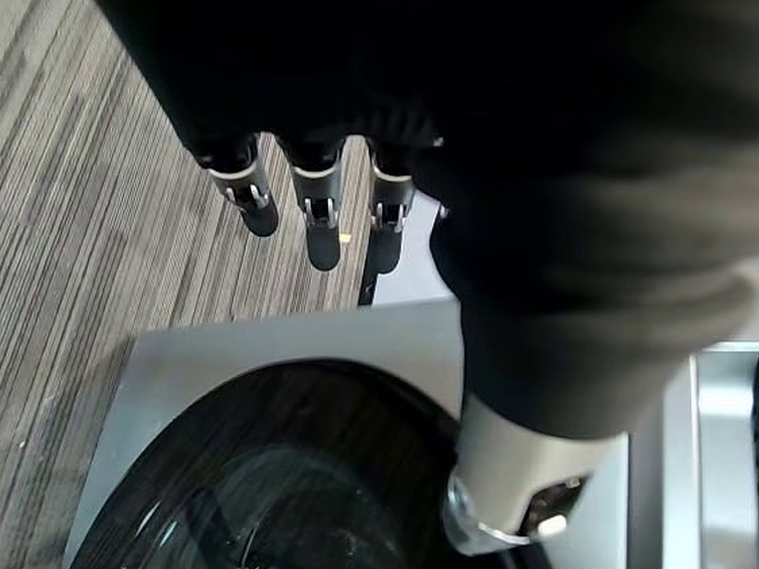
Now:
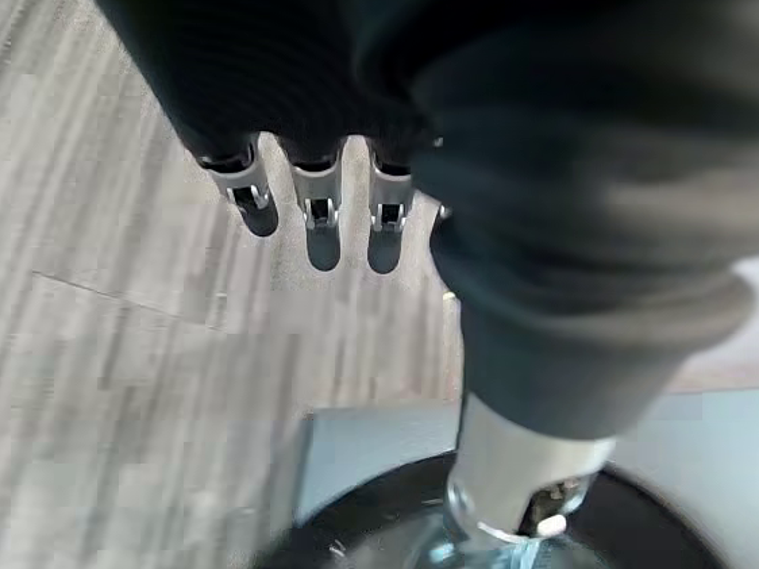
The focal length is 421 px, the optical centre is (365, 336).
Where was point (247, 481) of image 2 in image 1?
[22, 404]
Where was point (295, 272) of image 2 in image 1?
[126, 159]
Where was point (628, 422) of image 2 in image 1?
on the gripper
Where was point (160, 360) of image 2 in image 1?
out of view
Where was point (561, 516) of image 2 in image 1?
on the gripper
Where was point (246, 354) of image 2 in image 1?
[35, 247]
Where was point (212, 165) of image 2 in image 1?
on the gripper
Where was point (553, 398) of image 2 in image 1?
on the gripper
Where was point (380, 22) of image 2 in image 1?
on the gripper
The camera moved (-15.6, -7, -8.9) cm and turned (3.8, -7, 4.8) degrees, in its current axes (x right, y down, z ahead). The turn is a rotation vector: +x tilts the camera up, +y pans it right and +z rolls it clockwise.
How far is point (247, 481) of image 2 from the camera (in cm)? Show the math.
In image 1: (22, 404)
Lens distortion: small
Without the rotation = (22, 404) rotated by (-3.8, 7, -4.8) degrees = (103, 451)
Shift in x = 103 - 247 = -144 px
Pixels from centre = 103 - 365 = -262 px
Depth = (focal length × move right - pixels from centre × move ahead) / shift = (421 × (-15.6) - (-262) × (-8.9)) / (-144) = (-6567.6 - 2331.8) / (-144) = -8899.4 / (-144) = 61.8 cm
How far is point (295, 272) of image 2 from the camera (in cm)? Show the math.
In image 1: (126, 159)
Lens distortion: small
Without the rotation = (126, 159) rotated by (-3.8, 7, -4.8) degrees = (183, 217)
Shift in x = 183 - 295 = -112 px
Pixels from centre = 183 - 365 = -182 px
Depth = (focal length × move right - pixels from centre × move ahead) / shift = (421 × (-15.6) - (-182) × (-8.9)) / (-112) = (-6567.6 - 1619.8) / (-112) = -8187.4 / (-112) = 73.1 cm
